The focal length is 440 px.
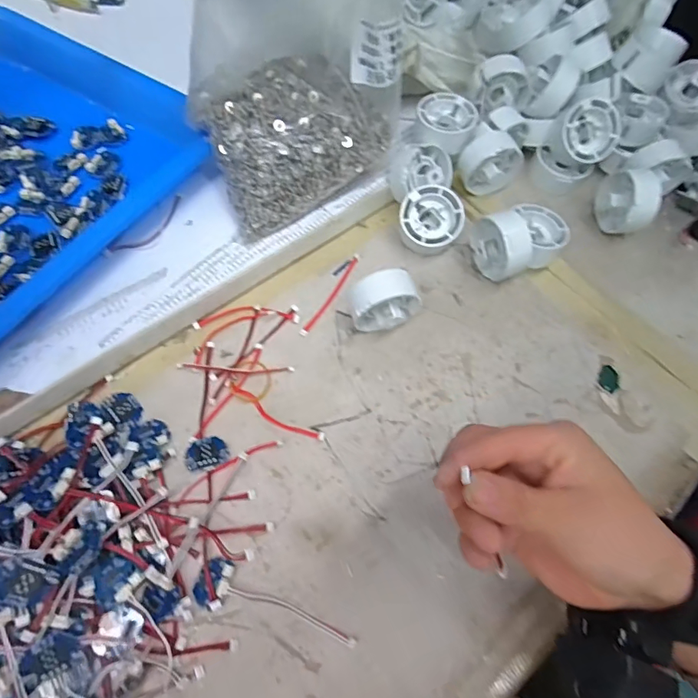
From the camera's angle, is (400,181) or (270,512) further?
(400,181)

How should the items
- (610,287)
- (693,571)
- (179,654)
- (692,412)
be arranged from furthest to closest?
(610,287), (692,412), (179,654), (693,571)

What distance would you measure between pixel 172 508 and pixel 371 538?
13.5 cm

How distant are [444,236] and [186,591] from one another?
12.80 inches

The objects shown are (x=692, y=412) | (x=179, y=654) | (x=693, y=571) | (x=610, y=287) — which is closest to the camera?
(x=693, y=571)

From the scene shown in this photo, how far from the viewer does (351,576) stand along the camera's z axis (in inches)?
11.08

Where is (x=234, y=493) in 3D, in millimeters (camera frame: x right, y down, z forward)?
(-78, 99, 300)

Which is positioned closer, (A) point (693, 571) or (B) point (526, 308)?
(A) point (693, 571)

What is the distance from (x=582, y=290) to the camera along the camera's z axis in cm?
38.9

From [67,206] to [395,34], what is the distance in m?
0.284

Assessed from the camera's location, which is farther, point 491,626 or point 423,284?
point 423,284

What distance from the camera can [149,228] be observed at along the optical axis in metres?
0.359

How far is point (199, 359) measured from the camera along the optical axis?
0.340m

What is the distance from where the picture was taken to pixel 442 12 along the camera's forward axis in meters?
0.407

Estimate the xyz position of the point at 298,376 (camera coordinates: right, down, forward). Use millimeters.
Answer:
(-39, 21, 341)

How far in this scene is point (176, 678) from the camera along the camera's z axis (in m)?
0.252

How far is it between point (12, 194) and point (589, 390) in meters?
0.493

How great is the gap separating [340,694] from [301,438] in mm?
153

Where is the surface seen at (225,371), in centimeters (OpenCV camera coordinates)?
(-9.5, 1.7, 33.6)

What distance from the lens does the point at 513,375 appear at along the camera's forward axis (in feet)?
1.147

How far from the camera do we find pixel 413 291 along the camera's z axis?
323mm

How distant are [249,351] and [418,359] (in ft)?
0.441

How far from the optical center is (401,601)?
0.904ft
